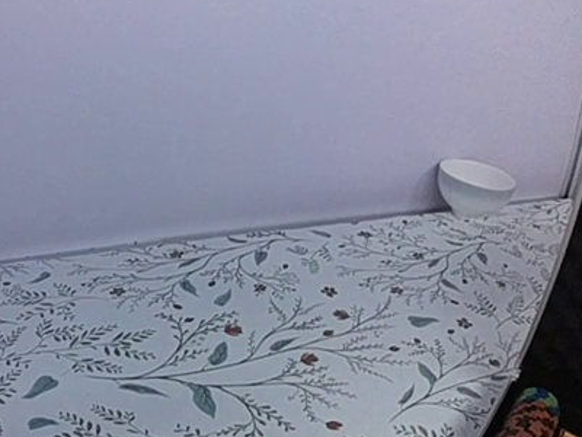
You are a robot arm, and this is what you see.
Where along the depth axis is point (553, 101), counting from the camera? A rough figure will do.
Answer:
79cm
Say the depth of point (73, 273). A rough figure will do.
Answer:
48cm
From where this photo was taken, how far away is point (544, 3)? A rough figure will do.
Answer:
70cm
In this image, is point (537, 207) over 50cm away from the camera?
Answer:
yes
